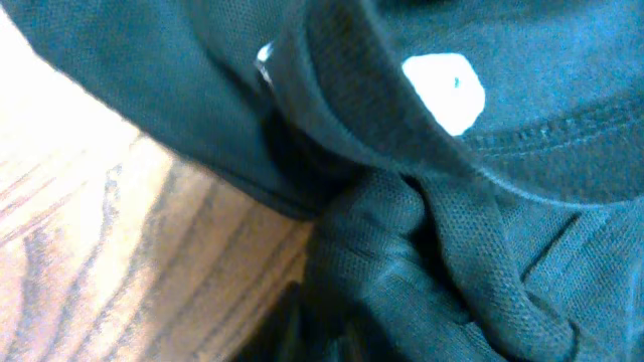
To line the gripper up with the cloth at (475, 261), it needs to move 4 centimetres to the right.
